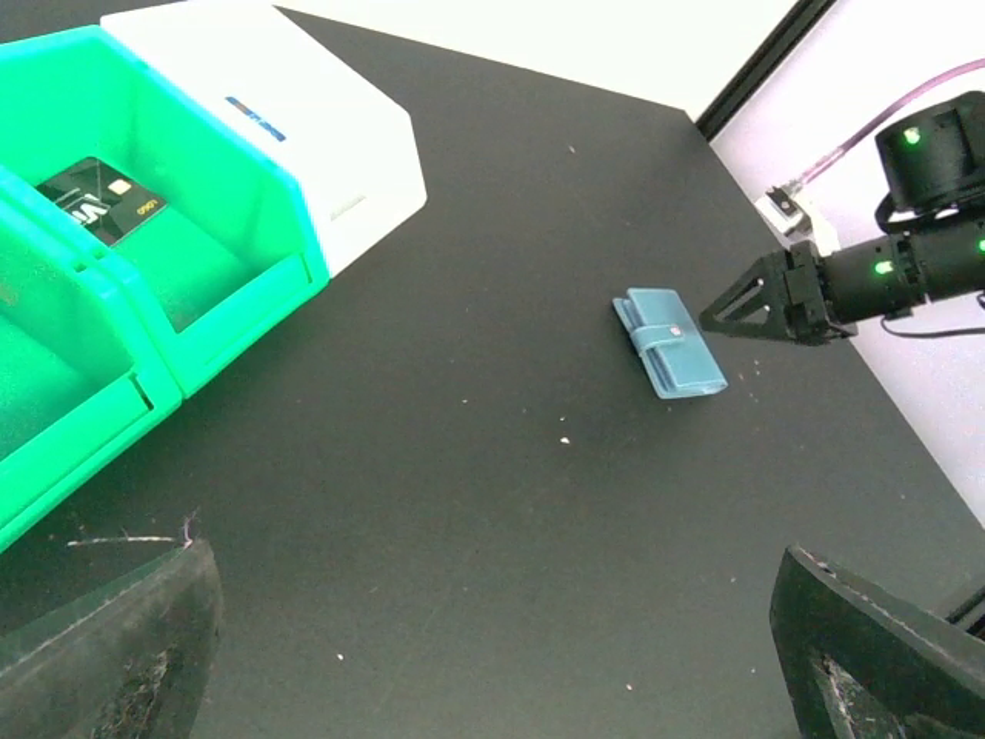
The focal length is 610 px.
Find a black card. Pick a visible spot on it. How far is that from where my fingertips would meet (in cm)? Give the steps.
Where the fingertips would meet: pixel (498, 583), depth: about 9.6 cm
Black card: pixel (100, 197), depth: about 35.8 cm
Forward = object depth - fingertip depth = 35.8 - 9.6 = 26.2 cm
Right of the fingertips: about -23.7 cm
Down from the fingertips: about -13.9 cm
Straight-line distance = sqrt(forward^2 + right^2 + down^2) = sqrt(26.2^2 + (-23.7)^2 + (-13.9)^2) = 38.0 cm
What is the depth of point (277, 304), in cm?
34.1
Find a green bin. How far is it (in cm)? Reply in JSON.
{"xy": [247, 293], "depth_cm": 32.3}
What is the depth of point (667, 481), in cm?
46.0
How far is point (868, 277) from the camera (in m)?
0.422
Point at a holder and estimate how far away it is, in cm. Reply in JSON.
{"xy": [673, 342], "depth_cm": 52.1}
